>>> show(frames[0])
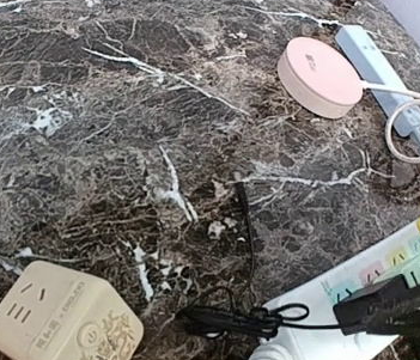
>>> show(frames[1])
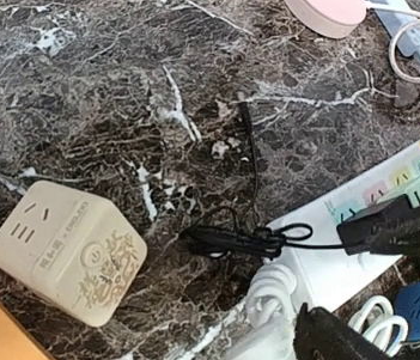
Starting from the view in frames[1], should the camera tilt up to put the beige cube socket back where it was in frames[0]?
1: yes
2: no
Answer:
1
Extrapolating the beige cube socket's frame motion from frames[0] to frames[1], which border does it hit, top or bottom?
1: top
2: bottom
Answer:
1
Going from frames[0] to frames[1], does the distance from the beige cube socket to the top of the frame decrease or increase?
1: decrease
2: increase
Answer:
1
